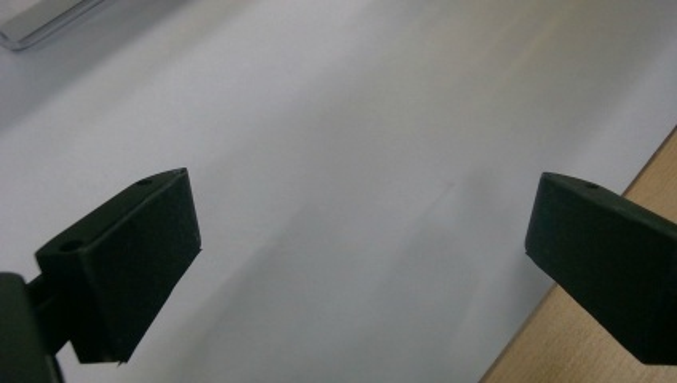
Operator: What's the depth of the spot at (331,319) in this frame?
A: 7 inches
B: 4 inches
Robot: B
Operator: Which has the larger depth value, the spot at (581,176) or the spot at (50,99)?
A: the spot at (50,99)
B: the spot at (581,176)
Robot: A
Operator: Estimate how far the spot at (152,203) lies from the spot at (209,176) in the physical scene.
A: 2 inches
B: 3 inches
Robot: B
